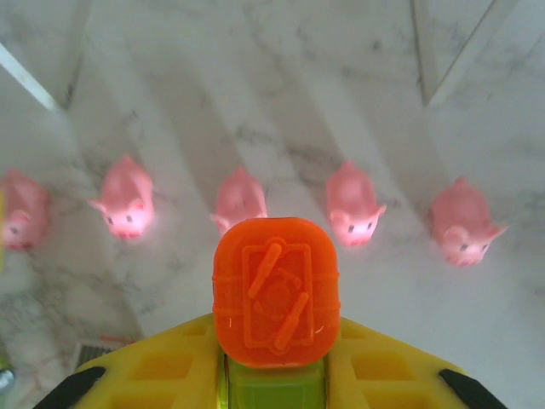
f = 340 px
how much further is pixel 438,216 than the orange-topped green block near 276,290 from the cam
14.1 centimeters

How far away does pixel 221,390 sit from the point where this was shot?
7.2 centimeters

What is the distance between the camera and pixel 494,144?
23.4 centimeters

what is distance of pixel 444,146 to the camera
23.4 centimeters

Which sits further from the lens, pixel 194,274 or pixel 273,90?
Pixel 273,90

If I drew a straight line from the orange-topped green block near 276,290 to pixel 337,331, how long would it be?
1.5 centimeters

